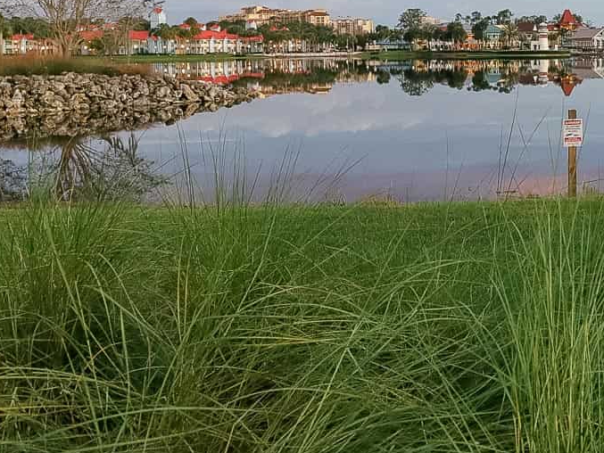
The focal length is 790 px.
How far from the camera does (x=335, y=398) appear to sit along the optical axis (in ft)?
7.63

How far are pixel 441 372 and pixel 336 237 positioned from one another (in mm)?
2368

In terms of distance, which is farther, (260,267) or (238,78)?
(238,78)

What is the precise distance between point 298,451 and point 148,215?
11.4 ft

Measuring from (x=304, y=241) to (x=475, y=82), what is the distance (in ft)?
137

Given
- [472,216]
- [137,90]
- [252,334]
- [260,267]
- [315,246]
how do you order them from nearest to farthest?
[252,334], [260,267], [315,246], [472,216], [137,90]

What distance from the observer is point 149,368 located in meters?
2.66

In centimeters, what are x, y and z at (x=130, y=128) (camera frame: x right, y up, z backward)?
(-457, 283, -2357)

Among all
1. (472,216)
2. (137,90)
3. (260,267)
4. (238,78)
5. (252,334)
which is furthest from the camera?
(238,78)

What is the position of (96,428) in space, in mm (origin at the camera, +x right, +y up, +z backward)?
(-515, -523, -2411)

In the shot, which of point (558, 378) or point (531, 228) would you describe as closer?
point (558, 378)

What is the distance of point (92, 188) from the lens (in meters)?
4.53

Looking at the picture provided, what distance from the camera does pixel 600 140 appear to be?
15560 millimetres

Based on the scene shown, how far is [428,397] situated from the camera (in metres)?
2.55

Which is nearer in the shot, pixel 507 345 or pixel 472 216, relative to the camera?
pixel 507 345

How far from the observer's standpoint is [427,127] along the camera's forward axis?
1993 centimetres

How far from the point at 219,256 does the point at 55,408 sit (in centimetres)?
89

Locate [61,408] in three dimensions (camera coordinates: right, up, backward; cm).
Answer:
(-64, -49, -256)

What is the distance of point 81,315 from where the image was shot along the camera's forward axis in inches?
118

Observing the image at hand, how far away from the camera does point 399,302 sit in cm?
310

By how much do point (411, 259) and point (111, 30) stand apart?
129ft

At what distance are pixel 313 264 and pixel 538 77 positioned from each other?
162ft

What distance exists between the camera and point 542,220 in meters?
2.94
